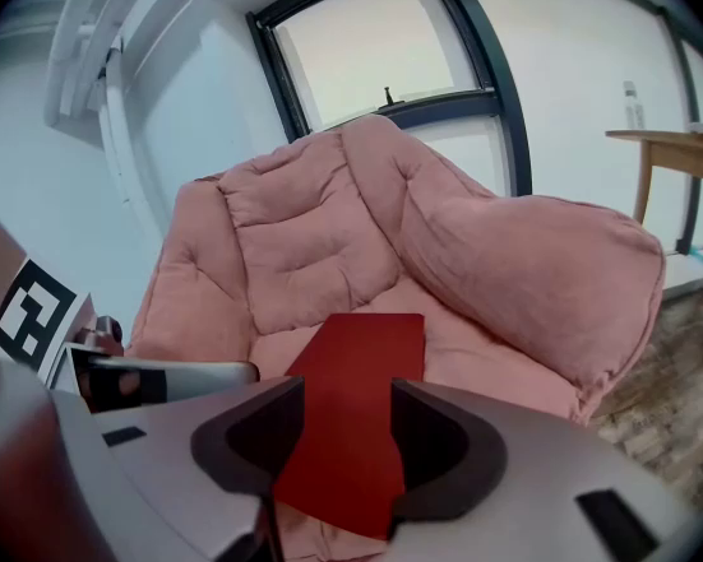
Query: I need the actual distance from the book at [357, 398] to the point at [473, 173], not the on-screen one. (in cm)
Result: 90.6 centimeters
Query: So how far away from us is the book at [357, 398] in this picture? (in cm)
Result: 14.4 centimeters
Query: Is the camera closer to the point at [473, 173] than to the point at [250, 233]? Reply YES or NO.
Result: NO
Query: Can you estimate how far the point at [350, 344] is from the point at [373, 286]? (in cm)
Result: 20.8 centimeters
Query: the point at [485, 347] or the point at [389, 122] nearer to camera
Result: the point at [485, 347]
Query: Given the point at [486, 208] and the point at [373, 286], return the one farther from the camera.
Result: the point at [373, 286]
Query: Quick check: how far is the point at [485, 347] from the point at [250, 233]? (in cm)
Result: 51.1 centimeters
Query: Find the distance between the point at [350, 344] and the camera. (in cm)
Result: 20.3 centimeters
